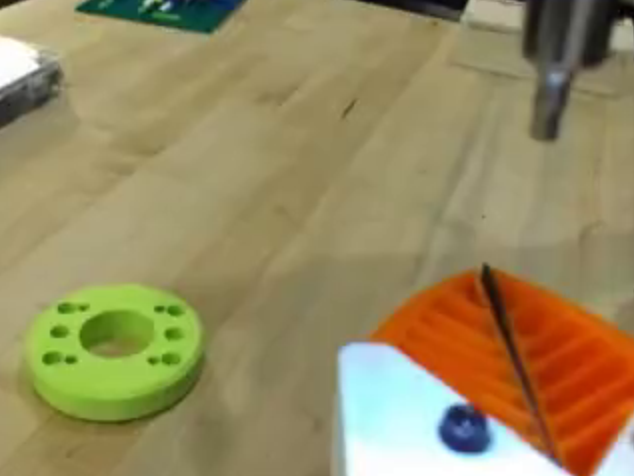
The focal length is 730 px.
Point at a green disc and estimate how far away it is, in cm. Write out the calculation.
Position in the image: (117, 339)
Endpoints: (27, 353), (201, 353)
Size in pixels = 201 - 27 = 174 px
True size ≈ 8.5 cm
Distance = focal length × true size / size in pixels = 730 × 8.5 / 174 = 35.7 cm
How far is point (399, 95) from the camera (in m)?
0.726
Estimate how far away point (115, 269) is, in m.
0.454
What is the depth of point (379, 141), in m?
0.638
